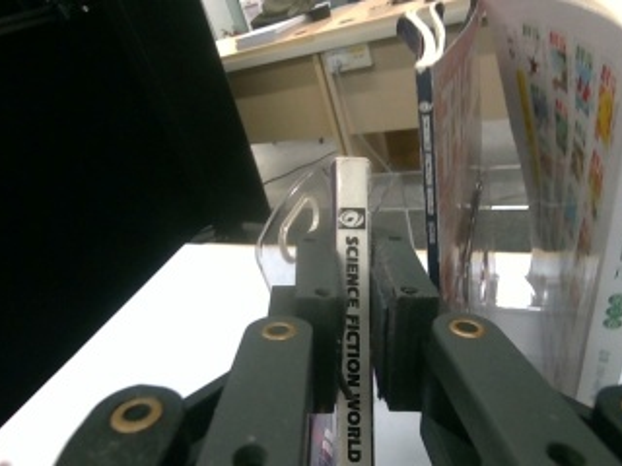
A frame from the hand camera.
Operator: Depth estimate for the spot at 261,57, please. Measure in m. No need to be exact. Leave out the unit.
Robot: 1.7
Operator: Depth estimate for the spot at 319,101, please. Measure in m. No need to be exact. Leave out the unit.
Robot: 1.7
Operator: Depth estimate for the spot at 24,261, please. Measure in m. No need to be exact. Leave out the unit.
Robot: 1.2
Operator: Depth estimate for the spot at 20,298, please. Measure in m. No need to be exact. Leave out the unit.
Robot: 1.2
